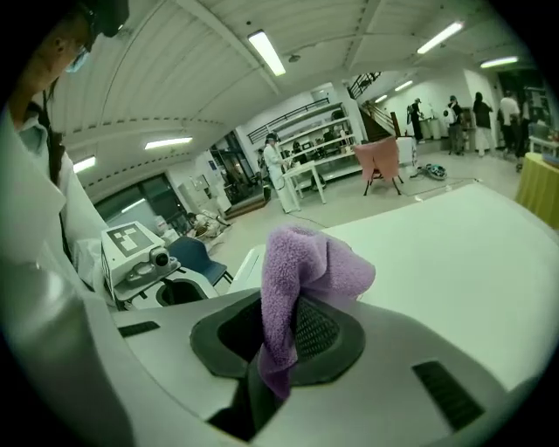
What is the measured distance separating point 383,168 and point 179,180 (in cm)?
550.5

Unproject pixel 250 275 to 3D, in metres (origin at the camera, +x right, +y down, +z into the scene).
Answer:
(-0.083, 0.134, 0.323)

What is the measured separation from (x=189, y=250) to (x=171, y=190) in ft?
13.69

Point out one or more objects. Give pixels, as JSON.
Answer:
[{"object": "cloth", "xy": [301, 271]}]

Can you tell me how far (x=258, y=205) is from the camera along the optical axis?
4.03 m

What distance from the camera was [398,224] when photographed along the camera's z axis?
243 mm

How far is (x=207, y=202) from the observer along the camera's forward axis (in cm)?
426.3

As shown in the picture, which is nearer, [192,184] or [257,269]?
[257,269]

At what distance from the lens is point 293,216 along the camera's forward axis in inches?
98.73

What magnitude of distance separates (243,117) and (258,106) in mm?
611

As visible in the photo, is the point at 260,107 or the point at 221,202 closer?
the point at 260,107

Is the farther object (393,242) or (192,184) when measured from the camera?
(192,184)

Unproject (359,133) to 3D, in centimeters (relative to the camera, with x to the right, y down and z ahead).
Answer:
(199.1, -234.7, 273.0)

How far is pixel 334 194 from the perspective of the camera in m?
2.56

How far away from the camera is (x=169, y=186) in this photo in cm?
369.3

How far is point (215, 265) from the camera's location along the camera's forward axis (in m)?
1.20

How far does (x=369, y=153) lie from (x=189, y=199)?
190.04 inches

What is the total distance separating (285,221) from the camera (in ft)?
8.19
